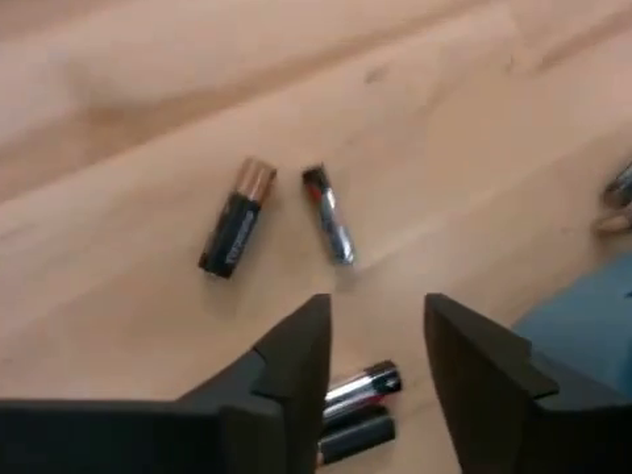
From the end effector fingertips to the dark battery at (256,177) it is 92 millimeters.
